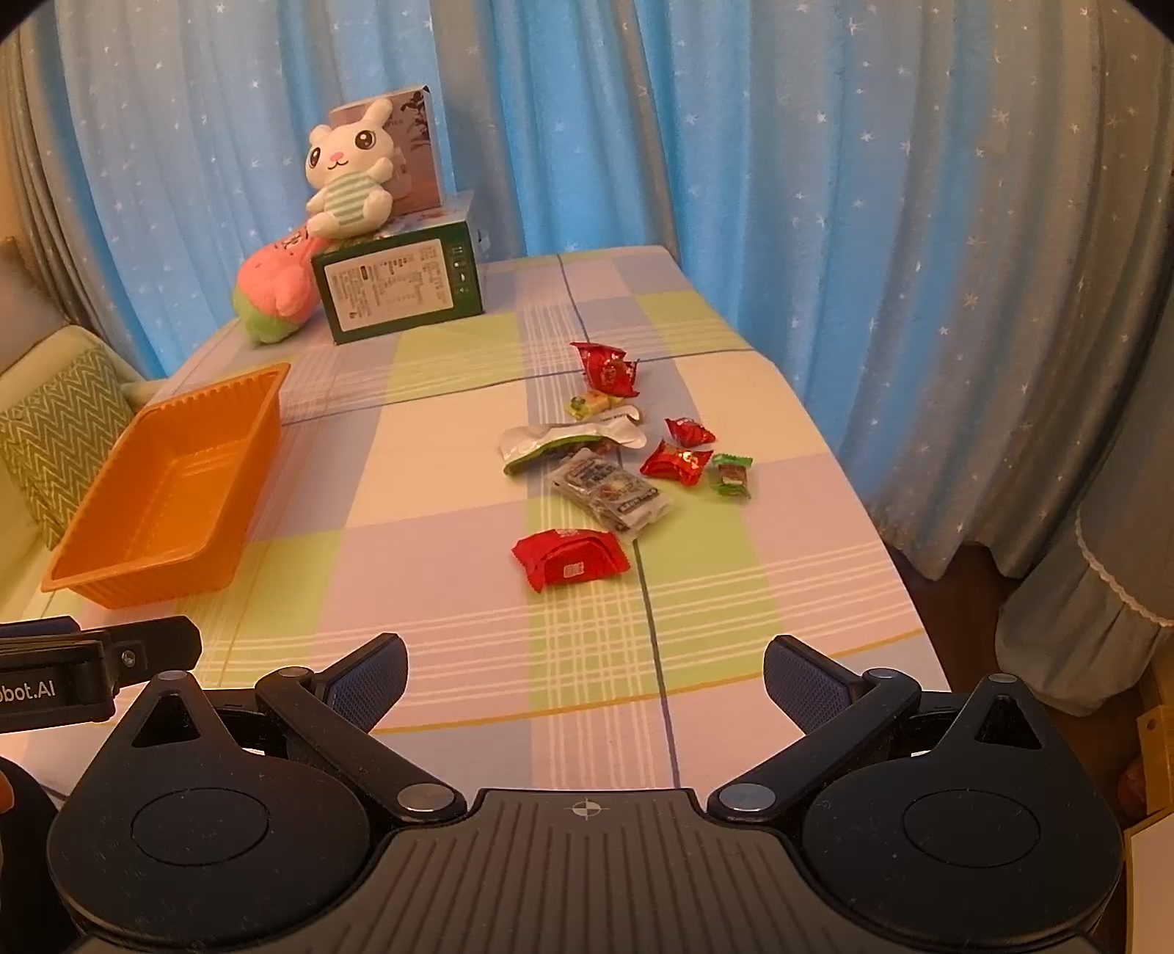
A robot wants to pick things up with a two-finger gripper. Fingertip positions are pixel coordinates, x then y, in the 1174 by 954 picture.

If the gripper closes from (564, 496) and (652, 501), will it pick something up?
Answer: No

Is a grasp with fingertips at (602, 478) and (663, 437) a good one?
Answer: No

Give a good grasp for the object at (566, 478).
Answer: [[565, 529], [638, 469]]

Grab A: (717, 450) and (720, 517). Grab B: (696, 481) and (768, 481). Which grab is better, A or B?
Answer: A

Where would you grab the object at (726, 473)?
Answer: [[718, 448], [751, 519]]

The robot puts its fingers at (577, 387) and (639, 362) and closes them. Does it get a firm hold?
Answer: Yes

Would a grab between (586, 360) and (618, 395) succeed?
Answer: Yes

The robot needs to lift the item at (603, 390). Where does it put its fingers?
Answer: [[569, 362], [637, 395]]

